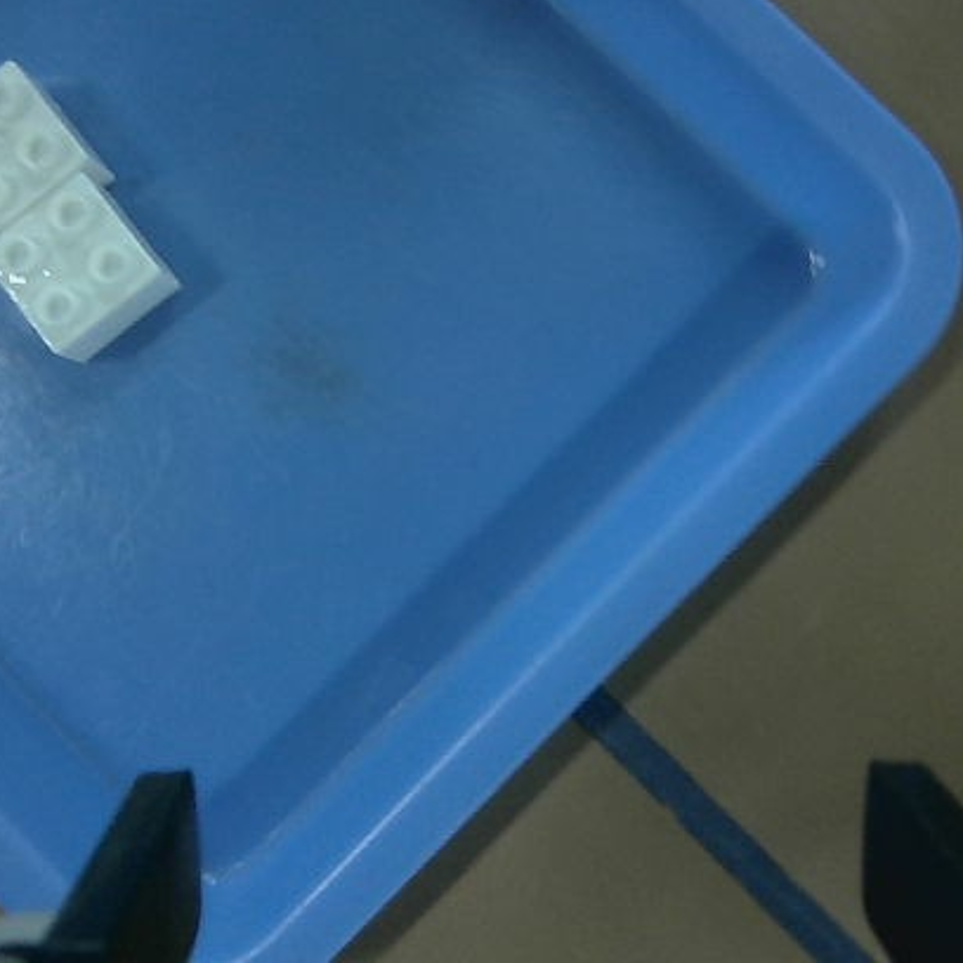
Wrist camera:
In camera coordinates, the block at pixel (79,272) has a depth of 262 millimetres.
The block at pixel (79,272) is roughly 33 millimetres across.
